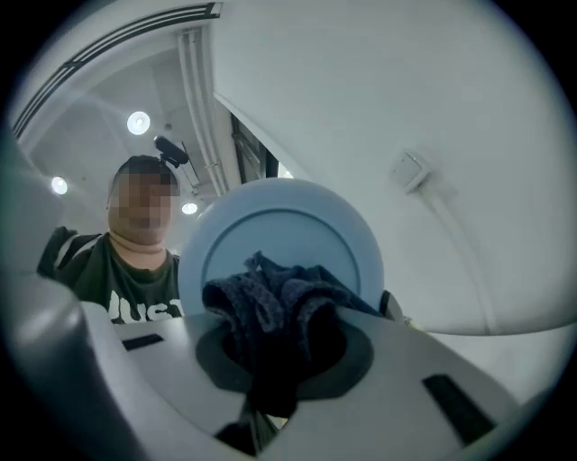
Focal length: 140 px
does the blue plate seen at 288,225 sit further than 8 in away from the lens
no
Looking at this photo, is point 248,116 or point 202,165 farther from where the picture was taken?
point 202,165
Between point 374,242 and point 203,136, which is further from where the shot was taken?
point 203,136
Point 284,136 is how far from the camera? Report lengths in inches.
26 in
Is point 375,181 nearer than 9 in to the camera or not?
no
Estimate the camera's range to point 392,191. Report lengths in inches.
13 in
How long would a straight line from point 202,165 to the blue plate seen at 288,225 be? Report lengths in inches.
188 in
